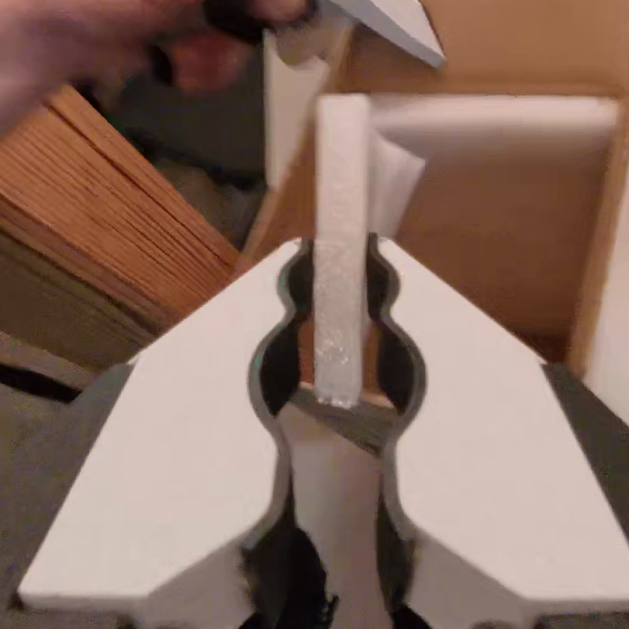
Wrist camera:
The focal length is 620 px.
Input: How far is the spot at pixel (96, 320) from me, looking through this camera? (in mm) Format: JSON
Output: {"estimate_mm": 658}
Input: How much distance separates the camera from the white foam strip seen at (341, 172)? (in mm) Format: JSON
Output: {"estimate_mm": 135}
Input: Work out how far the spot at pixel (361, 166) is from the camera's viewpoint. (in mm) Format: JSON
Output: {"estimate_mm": 134}
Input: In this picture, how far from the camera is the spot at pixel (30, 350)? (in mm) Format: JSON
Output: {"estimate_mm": 1724}
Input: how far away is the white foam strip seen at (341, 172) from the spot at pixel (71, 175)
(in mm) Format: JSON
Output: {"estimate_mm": 481}
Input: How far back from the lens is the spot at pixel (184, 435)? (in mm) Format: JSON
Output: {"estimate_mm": 83}
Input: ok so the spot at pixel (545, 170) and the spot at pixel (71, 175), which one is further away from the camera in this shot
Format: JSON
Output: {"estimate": "spot at pixel (71, 175)"}
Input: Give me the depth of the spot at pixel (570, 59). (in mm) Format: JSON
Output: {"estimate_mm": 245}
